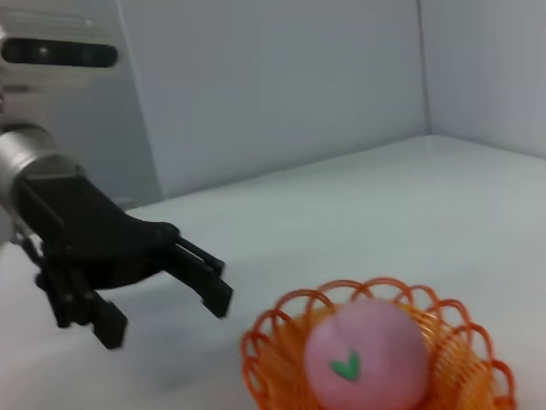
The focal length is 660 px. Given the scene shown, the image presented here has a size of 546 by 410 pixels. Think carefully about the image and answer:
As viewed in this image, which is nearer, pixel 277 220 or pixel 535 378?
pixel 535 378

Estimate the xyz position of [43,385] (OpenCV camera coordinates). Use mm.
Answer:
(-163, 128, 478)

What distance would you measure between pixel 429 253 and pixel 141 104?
46.8cm

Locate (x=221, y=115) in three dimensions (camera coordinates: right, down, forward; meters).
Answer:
(-0.072, -0.124, 0.918)

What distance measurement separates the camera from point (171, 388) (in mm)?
440

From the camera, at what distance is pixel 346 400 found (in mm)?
339

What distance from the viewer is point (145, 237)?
1.339 feet

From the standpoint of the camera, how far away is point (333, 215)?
0.72 metres

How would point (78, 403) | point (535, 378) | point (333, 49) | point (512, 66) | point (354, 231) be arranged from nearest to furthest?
point (535, 378) → point (78, 403) → point (354, 231) → point (512, 66) → point (333, 49)

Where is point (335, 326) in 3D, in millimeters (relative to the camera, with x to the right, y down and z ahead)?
(34, 65, 353)

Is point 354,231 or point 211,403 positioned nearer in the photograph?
point 211,403

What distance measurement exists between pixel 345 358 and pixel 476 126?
0.65 meters

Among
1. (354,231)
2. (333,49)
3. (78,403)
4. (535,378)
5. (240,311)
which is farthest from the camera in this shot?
(333,49)

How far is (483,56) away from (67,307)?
2.203 feet

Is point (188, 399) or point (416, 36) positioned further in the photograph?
point (416, 36)

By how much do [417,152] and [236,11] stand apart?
1.026 feet

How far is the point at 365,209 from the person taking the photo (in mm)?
723

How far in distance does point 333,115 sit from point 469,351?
0.66 meters

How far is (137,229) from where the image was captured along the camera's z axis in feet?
1.35

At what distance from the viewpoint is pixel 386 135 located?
1009 mm

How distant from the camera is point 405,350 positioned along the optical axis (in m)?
0.34

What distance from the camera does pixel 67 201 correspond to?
41.5 cm

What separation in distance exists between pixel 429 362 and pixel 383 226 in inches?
11.95
